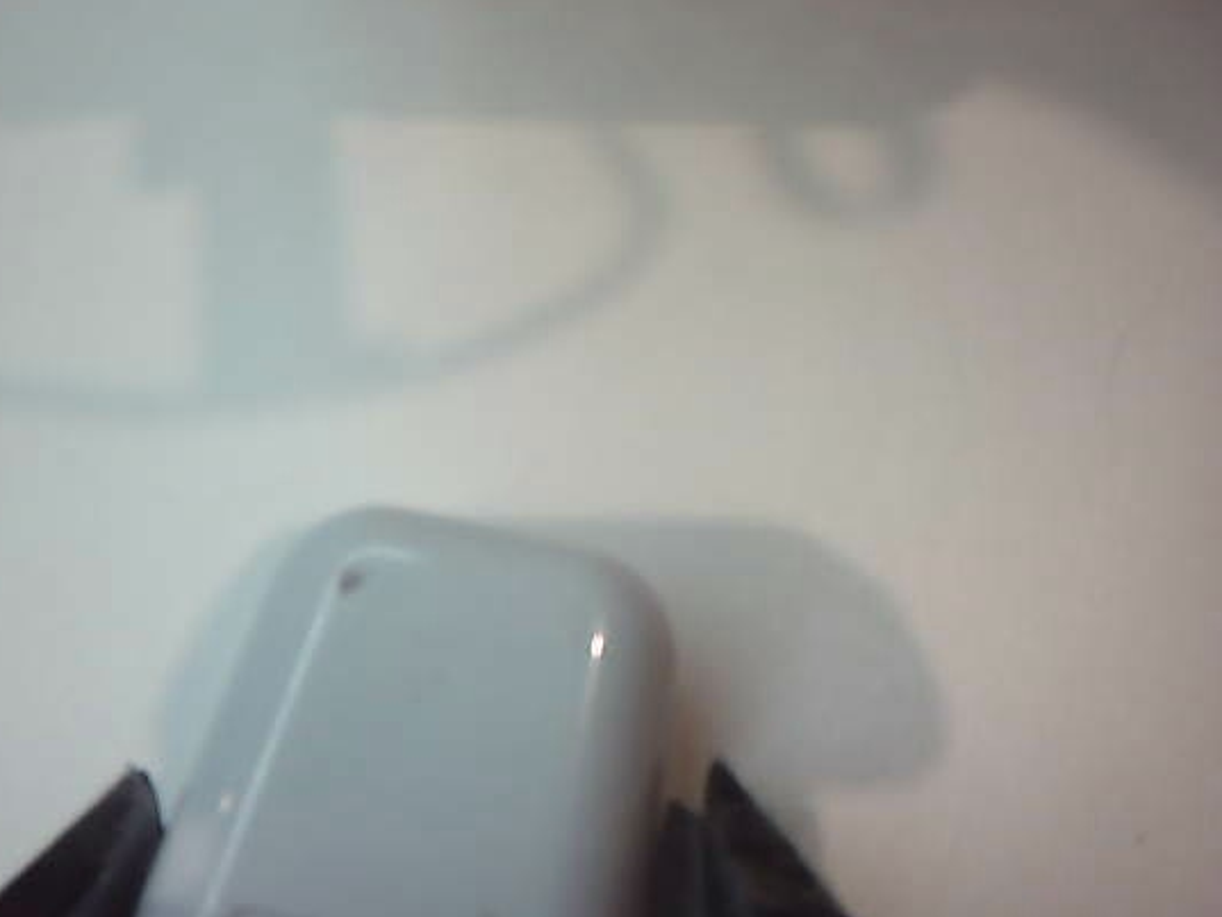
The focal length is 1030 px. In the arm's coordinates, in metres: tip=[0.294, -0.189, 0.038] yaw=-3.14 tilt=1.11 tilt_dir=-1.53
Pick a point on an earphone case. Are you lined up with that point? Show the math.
Earphone case: at (433, 727)
Going straight down, the gripper lands at: (430, 810)
Gap right in the image ≈ 0.001 m
Gap up in the image ≈ 0.005 m
Image right, in the arm's axes = (cos(yaw), sin(yaw)) = (cos(-3.14), sin(-3.14)) = (-1.000, -0.002)
Image up, in the arm's axes = (-sin(yaw), cos(yaw)) = (0.002, -1.000)
Move = gap right × image right + gap up × image up = 0.001 × (-1.000, -0.002) + 0.005 × (0.002, -1.000) = (-0.001, -0.005) m
Target = tip + move = (0.294, -0.189) + (-0.001, -0.005) = (0.293, -0.194) m
Length of the move = √((-0.001)² + (-0.005)²) = 0.005 m
Lined up (within 0.02 m)? 0.005 < 0.02, so yes
